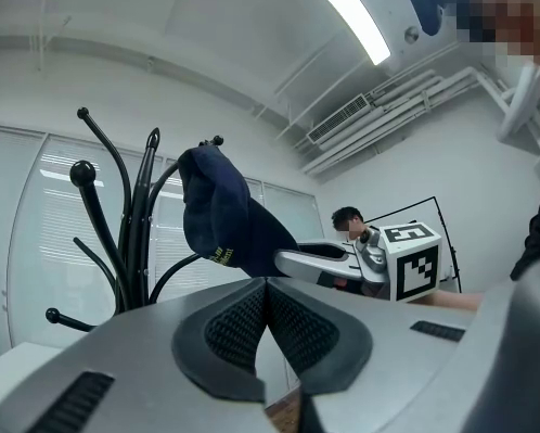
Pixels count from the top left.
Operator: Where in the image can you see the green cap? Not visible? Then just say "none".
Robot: none
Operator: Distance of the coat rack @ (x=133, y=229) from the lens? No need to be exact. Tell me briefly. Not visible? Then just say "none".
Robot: I'd estimate 0.21 meters.
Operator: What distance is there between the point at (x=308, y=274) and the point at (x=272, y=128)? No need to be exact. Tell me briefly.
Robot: The distance is about 2.48 meters.
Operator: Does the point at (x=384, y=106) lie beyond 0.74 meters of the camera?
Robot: Yes
